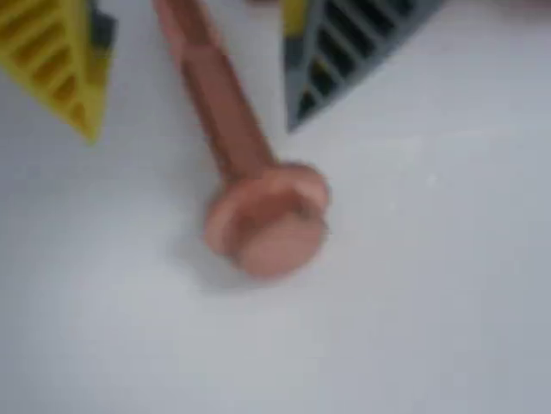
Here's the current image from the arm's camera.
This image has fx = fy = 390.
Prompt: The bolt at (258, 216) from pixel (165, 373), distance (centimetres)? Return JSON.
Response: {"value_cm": 10.0}

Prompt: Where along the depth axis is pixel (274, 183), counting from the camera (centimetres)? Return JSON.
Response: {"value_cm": 11.6}

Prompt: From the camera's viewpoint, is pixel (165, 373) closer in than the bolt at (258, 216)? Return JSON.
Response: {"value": false}

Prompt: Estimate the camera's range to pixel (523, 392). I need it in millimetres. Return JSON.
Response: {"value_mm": 219}

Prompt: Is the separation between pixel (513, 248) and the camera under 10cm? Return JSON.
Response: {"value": false}

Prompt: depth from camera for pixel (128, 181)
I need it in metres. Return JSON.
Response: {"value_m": 0.146}

